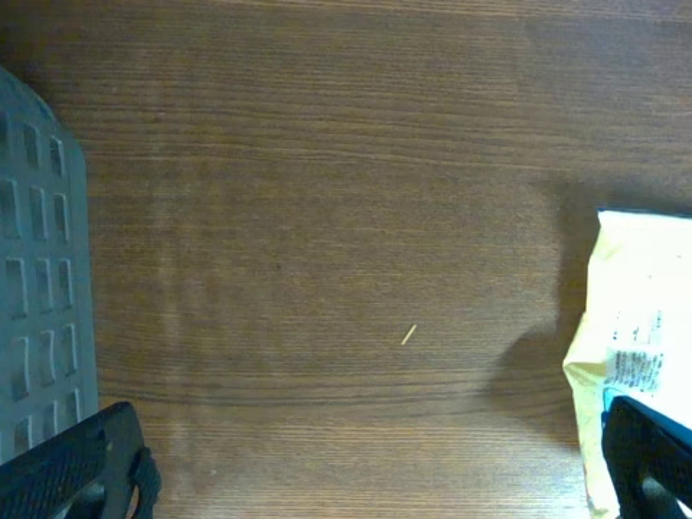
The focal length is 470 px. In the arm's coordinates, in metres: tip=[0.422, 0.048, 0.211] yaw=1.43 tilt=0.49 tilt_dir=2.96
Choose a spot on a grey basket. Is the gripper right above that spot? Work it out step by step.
Grey basket: at (5, 355)
Spot straight below the gripper: (366, 321)
Gap right in the picture ≈ -0.159 m
Gap up in the picture ≈ -0.006 m
Picture right, in the arm's axes = (cos(yaw), sin(yaw)) = (cos(1.43), sin(1.43)) = (0.140, 0.990)
Picture up, in the arm's axes = (-sin(yaw), cos(yaw)) = (-0.990, 0.140)
Move = gap right × picture right + gap up × picture up = -0.159 × (0.140, 0.990) + (-0.006) × (-0.990, 0.140) = (-0.016, -0.158) m
New position = tip + move = (0.422, 0.048) + (-0.016, -0.158) = (0.406, -0.110) m
Length of the move = √((-0.016)² + (-0.158)²) = 0.159 m
Lined up (within 0.02 m)? 0.159 ≥ 0.02, so no
